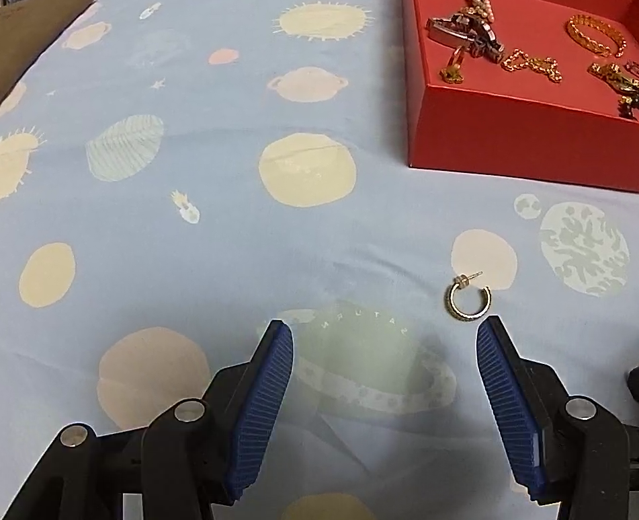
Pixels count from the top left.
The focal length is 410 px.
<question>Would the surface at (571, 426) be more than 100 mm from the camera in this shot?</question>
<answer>no</answer>
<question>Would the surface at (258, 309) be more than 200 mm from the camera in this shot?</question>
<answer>no</answer>
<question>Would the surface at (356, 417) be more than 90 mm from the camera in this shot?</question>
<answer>yes</answer>
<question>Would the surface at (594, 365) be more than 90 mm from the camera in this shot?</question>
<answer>yes</answer>
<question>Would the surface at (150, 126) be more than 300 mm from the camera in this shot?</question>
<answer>no</answer>
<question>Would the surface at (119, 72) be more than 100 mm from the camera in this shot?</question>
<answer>yes</answer>
